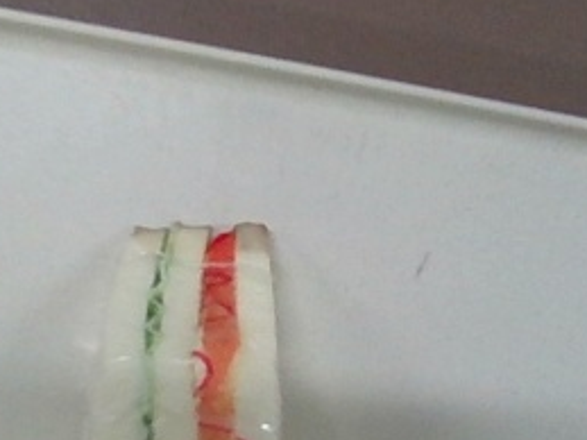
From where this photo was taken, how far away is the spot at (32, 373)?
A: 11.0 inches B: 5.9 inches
A
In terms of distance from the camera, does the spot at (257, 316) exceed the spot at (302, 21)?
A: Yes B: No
B
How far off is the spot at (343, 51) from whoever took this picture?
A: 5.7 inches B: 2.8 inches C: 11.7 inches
C
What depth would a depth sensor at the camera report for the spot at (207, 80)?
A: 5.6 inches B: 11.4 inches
B
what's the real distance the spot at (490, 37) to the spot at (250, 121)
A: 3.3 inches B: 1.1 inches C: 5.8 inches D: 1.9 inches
A
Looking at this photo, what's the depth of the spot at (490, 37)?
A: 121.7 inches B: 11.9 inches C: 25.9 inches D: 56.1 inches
B
